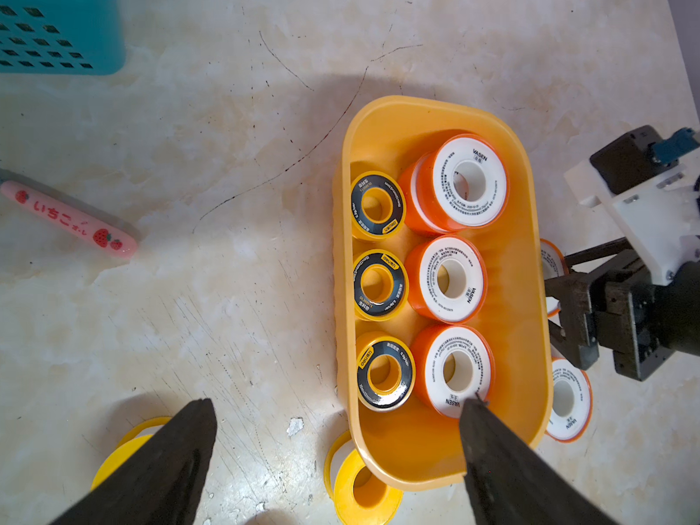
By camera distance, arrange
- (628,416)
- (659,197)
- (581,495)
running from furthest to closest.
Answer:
1. (628,416)
2. (659,197)
3. (581,495)

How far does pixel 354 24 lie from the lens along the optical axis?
0.269 m

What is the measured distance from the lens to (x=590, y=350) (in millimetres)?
235

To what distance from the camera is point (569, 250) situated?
0.343m

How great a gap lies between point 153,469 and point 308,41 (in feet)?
0.964

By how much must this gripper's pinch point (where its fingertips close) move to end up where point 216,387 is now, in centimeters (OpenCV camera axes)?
(-8.9, 3.6, 11.0)

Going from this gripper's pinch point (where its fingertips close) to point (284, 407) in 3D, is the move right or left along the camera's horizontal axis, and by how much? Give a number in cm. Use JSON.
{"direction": "left", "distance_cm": 4.4}

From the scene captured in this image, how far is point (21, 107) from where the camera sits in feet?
0.572

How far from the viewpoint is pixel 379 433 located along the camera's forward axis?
0.223 metres

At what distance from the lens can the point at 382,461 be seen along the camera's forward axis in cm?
18.9

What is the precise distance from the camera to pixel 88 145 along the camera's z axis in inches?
7.36

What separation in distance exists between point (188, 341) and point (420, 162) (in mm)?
225

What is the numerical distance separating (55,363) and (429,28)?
410 millimetres

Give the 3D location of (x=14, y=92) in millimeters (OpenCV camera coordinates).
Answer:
(-221, -104, 173)

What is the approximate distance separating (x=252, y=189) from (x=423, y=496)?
280 millimetres

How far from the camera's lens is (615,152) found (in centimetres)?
20.9

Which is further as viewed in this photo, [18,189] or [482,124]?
[482,124]

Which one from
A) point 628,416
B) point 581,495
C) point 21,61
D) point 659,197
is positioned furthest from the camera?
point 628,416

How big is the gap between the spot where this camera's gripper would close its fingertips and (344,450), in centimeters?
15.0

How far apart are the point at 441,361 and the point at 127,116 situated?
29.4 centimetres

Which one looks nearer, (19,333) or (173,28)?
(19,333)

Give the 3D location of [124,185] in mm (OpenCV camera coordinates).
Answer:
(-159, -51, 193)

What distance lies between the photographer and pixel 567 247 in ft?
1.121

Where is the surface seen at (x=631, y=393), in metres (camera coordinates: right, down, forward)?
(0.318, 0.139, 0.361)

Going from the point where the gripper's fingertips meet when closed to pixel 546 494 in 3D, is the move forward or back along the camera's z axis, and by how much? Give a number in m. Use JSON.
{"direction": "back", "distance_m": 0.033}

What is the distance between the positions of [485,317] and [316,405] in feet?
0.546

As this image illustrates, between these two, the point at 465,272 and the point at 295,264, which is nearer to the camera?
the point at 295,264
